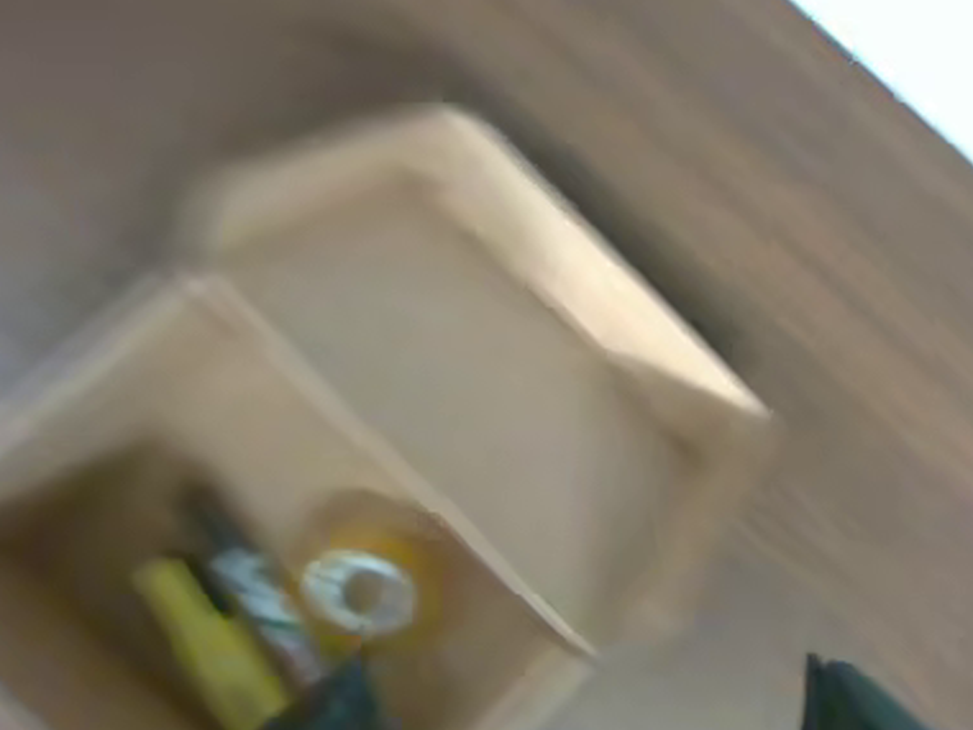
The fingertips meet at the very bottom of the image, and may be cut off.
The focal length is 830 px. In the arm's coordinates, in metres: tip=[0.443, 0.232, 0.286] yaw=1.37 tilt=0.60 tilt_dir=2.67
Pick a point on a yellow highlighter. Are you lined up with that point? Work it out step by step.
Yellow highlighter: at (224, 659)
Where the gripper would land if lowered straight down: (497, 582)
Offset right in the image ≈ -0.110 m
Offset up in the image ≈ -0.039 m
Image right, in the arm's axes = (cos(yaw), sin(yaw)) = (cos(1.37), sin(1.37)) = (0.199, 0.980)
Image up, in the arm's axes = (-sin(yaw), cos(yaw)) = (-0.980, 0.199)
Move = offset right × image right + offset up × image up = -0.110 × (0.199, 0.980) + (-0.039) × (-0.980, 0.199) = (0.016, -0.116) m
Target = tip + move = (0.443, 0.232) + (0.016, -0.116) = (0.459, 0.116) m
Length of the move = √(0.016² + (-0.116)²) = 0.117 m
Lined up (within 0.02 m)? 0.117 ≥ 0.02, so no
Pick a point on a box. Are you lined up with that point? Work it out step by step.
Box: at (398, 344)
Where the gripper would land if lowered straight down: (497, 582)
Offset right in the image ≈ -0.038 m
Offset up in the image ≈ 0.087 m
Image right, in the arm's axes = (cos(yaw), sin(yaw)) = (cos(1.37), sin(1.37)) = (0.199, 0.980)
Image up, in the arm's axes = (-sin(yaw), cos(yaw)) = (-0.980, 0.199)
Move = offset right × image right + offset up × image up = -0.038 × (0.199, 0.980) + 0.087 × (-0.980, 0.199) = (-0.093, -0.020) m
Target = tip + move = (0.443, 0.232) + (-0.093, -0.020) = (0.350, 0.212) m
Length of the move = √((-0.093)² + (-0.020)²) = 0.095 m
Lined up (within 0.02 m)? 0.095 ≥ 0.02, so no
